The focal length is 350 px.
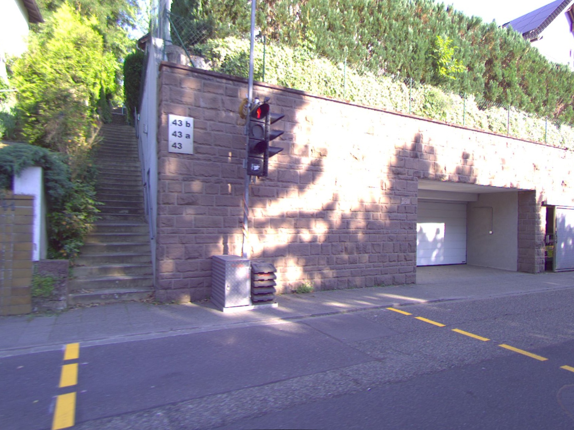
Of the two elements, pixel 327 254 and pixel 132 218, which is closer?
pixel 327 254

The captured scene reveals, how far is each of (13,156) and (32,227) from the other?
3.20 ft

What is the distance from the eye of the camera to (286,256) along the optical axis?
22.4 ft

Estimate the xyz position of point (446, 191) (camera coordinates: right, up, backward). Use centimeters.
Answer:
(540, 78, -1202)

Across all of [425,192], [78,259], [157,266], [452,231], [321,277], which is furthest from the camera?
[452,231]

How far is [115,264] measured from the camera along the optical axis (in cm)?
637

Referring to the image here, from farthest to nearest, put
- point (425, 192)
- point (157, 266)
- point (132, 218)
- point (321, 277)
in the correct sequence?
point (425, 192) → point (132, 218) → point (321, 277) → point (157, 266)

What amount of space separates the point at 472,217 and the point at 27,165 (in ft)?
42.4

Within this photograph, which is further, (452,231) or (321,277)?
(452,231)

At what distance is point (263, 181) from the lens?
6.66m

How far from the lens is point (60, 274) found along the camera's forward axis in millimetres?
5261

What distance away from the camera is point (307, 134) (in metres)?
7.17

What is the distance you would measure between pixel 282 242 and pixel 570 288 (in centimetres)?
690

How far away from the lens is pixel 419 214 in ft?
39.6

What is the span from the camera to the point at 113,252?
6642 mm

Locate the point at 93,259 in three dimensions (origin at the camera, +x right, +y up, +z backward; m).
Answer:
(-3.56, -0.80, -6.48)

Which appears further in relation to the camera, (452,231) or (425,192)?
(452,231)

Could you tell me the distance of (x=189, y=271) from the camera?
6046 millimetres

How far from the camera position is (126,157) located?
1267 cm

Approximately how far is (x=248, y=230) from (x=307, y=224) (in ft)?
4.26

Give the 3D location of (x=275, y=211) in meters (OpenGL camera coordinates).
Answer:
(-0.22, 0.07, -6.79)

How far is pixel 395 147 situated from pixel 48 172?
6.86m

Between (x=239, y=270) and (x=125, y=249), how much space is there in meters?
2.72
